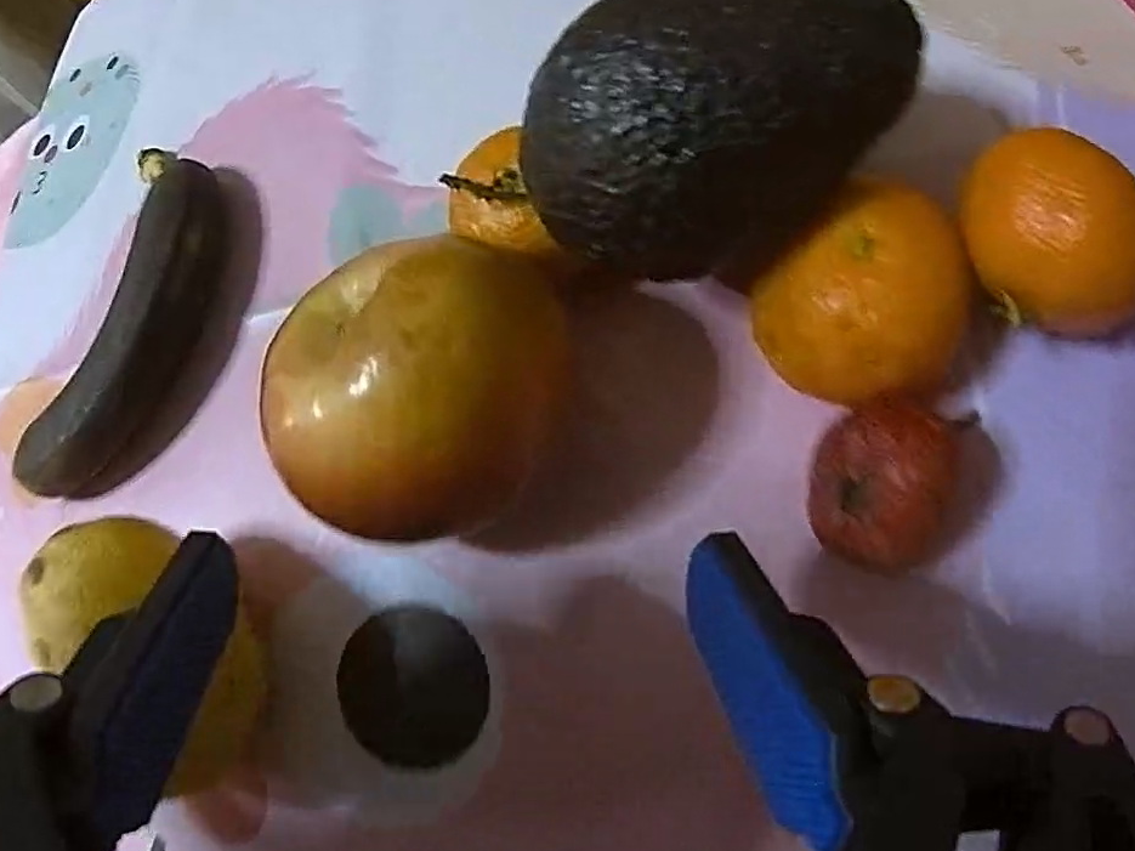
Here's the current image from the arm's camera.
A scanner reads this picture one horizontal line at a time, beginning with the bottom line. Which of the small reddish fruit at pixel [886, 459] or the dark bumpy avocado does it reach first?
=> the small reddish fruit
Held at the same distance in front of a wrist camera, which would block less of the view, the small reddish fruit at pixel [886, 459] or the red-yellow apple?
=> the small reddish fruit
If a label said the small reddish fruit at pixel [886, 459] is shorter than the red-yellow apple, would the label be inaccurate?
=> no
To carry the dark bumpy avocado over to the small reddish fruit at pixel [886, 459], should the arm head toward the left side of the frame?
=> no
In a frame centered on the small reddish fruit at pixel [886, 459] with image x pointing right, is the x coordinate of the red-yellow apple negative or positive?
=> negative
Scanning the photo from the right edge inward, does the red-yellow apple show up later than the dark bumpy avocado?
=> yes
